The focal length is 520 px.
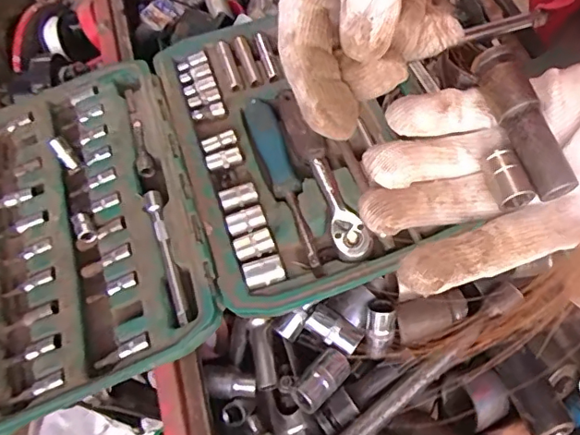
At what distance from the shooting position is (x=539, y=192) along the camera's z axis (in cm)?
21.5

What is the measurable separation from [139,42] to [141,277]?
0.890 feet

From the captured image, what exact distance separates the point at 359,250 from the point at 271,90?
0.16 metres

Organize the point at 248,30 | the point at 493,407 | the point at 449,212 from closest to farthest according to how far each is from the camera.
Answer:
the point at 449,212
the point at 493,407
the point at 248,30

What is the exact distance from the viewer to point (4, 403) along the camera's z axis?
0.36m

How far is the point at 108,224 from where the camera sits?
0.39 m

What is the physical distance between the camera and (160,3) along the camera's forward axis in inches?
21.54

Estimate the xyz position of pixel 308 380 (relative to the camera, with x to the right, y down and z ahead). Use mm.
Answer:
(14, 108, 352)

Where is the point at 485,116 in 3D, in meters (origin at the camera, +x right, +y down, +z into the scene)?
(0.096, -0.050, 0.245)

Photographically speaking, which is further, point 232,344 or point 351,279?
point 232,344

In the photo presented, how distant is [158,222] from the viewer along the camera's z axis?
37.6 centimetres

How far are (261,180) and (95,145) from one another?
13.5 cm

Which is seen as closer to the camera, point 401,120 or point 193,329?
point 401,120

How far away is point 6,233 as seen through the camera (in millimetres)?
411

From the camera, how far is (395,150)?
232mm

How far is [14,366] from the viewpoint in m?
0.36

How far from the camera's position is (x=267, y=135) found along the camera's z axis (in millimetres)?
388

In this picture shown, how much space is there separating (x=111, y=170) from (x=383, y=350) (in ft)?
0.78

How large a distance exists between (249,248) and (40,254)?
149 mm

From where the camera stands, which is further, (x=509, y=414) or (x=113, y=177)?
(x=113, y=177)

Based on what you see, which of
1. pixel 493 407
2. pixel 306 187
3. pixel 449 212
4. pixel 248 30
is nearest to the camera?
pixel 449 212

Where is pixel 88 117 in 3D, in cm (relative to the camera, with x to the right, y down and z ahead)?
(-15.4, -7.8, 43.5)

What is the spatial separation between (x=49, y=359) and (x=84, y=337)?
0.077ft
